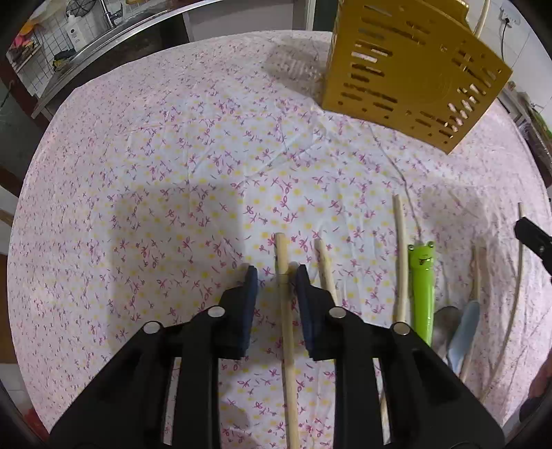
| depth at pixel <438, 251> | 13.0 cm |
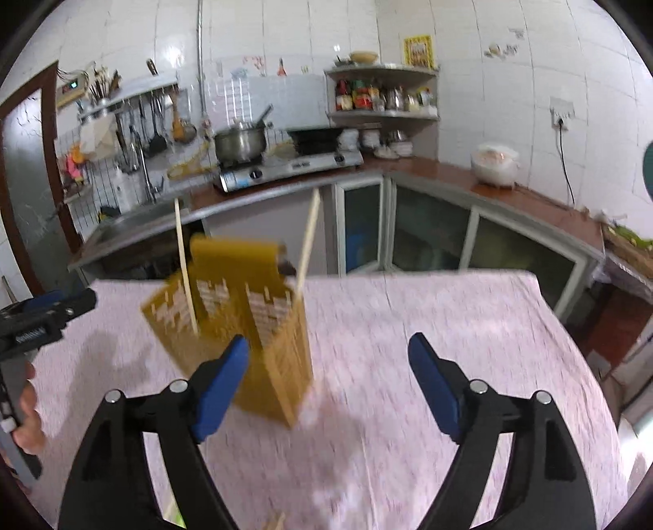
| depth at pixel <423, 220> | 118.2 cm |
